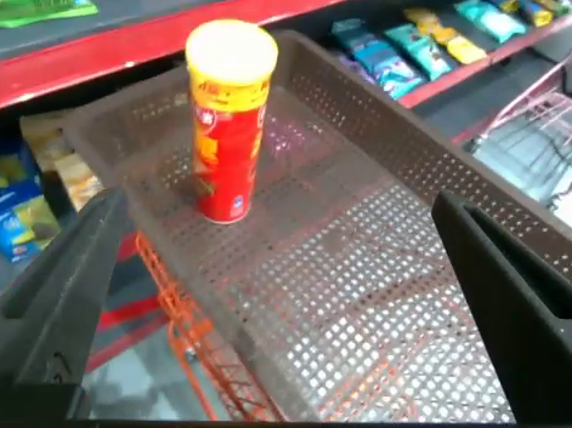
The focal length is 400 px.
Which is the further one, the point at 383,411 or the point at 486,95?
the point at 486,95

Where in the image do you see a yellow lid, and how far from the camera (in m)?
(231, 50), 0.295 m

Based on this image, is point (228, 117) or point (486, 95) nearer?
point (228, 117)

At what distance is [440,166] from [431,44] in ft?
2.550

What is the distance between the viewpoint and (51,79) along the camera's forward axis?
1.253 ft

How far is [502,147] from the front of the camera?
171.0 centimetres

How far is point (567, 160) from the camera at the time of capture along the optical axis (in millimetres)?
1756

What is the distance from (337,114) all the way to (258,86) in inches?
10.39

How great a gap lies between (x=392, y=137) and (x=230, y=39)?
0.276 meters

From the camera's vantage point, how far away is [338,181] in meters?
0.511

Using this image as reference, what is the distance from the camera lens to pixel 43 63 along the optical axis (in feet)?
1.225

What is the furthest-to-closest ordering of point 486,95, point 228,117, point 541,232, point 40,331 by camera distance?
point 486,95 → point 541,232 → point 228,117 → point 40,331

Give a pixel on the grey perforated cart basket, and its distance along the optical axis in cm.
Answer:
(391, 273), 45.8 cm

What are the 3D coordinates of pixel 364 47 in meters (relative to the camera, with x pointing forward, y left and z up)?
(1.070, -0.207, 0.443)

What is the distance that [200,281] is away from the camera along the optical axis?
1.110 feet

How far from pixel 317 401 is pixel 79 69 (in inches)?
16.11

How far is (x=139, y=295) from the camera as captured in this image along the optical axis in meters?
1.020

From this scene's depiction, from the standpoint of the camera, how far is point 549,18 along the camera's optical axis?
1.342 metres

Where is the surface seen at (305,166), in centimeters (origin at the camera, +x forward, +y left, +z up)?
(51.4, -2.3, 6.1)
